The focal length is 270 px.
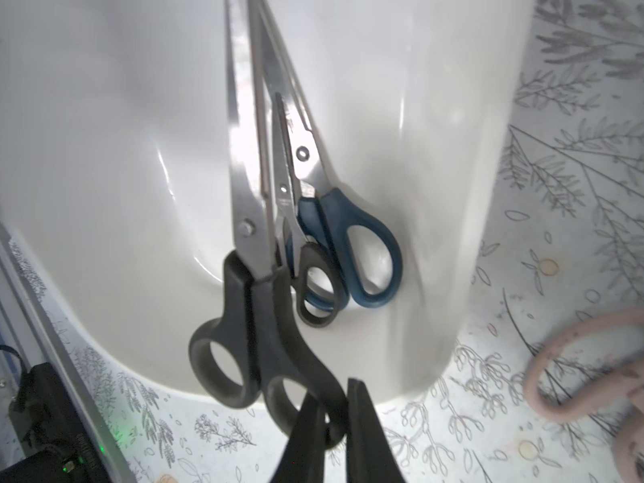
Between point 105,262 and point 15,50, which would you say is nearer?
point 15,50

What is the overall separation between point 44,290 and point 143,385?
0.167 meters

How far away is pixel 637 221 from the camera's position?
0.123 metres

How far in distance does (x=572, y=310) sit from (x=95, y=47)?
0.249 meters

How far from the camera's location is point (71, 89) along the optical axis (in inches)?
4.59

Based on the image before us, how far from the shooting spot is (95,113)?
0.411 ft

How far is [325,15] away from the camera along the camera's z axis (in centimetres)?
11.0

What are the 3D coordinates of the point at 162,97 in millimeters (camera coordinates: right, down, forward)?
(-78, -66, 137)

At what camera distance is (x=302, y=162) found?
13.3cm

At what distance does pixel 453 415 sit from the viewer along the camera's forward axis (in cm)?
14.9

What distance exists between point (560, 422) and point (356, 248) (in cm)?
13.0

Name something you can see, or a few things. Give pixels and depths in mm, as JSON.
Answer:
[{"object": "box", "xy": [79, 168], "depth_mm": 123}]

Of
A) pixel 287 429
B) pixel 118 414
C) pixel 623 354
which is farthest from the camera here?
pixel 118 414

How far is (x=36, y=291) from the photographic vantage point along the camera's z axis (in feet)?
1.003

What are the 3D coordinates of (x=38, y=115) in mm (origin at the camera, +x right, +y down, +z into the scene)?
(-108, -45, 110)

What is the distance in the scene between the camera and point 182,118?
14.0 cm

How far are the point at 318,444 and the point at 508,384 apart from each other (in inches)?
5.01

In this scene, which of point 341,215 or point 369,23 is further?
point 341,215
